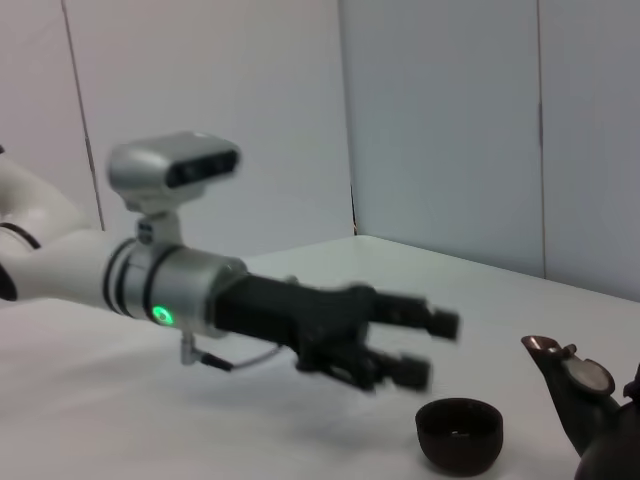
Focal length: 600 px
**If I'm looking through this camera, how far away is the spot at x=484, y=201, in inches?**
30.2

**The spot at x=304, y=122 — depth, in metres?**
0.937

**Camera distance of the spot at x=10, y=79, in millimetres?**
737

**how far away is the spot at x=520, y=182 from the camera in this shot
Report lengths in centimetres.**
71.1

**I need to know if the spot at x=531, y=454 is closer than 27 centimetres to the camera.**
No

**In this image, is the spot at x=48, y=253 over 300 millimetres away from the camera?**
Yes

